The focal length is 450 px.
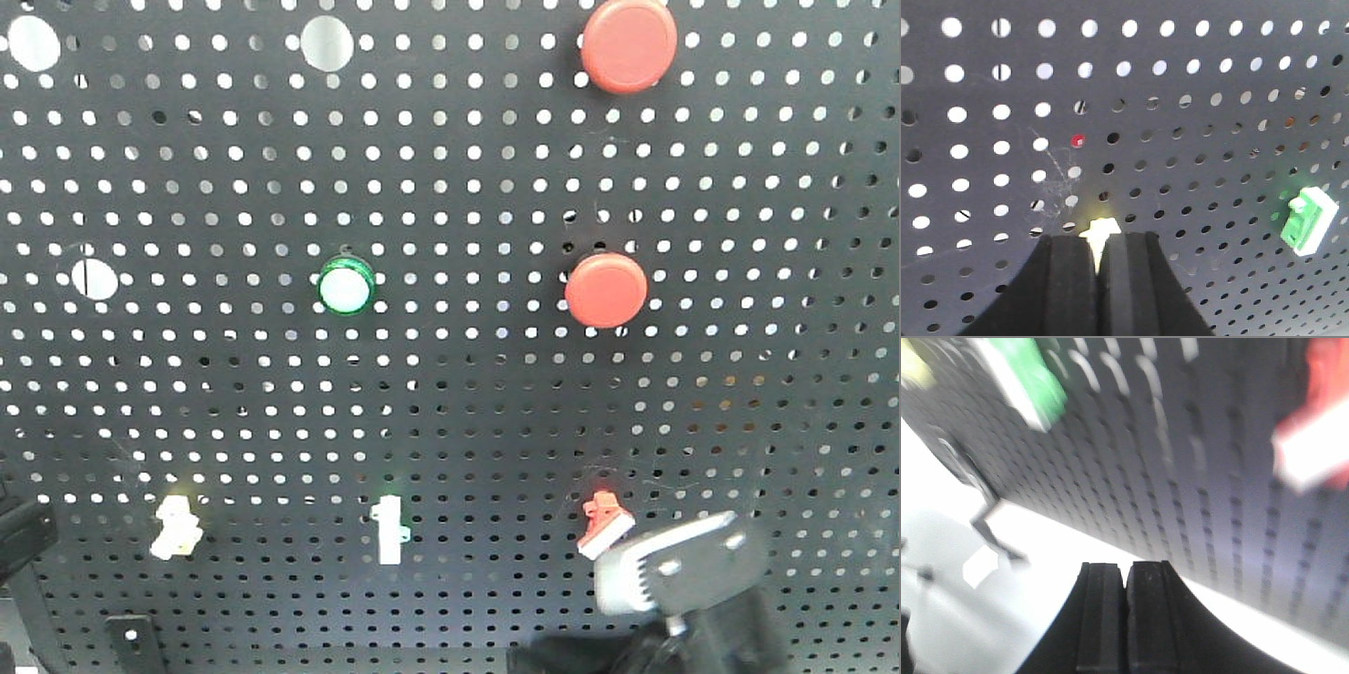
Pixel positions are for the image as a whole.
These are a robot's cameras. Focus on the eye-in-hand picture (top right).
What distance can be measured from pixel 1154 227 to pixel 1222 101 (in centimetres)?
7.4

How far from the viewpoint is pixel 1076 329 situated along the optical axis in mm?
74

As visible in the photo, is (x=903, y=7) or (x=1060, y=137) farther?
(x=1060, y=137)

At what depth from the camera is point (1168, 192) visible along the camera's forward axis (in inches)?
8.93

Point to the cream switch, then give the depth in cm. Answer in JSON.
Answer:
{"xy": [1100, 226], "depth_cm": 21.3}

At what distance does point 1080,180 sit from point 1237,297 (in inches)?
6.43

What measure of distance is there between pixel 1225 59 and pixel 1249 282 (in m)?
0.167

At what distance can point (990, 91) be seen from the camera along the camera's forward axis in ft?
0.534

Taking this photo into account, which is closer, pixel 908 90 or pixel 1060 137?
pixel 908 90

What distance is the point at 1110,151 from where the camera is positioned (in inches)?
7.84

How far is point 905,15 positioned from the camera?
13.9 centimetres

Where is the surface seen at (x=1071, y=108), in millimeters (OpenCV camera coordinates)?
(-22, -24, 180)

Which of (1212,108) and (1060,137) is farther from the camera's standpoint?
(1212,108)

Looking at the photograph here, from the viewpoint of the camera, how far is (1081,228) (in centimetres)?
21.6

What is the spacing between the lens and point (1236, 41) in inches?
7.65

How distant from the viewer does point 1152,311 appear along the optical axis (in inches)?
3.18

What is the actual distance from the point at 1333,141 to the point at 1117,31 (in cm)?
15.2

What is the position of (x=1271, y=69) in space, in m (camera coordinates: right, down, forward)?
(0.068, -0.046, 0.211)
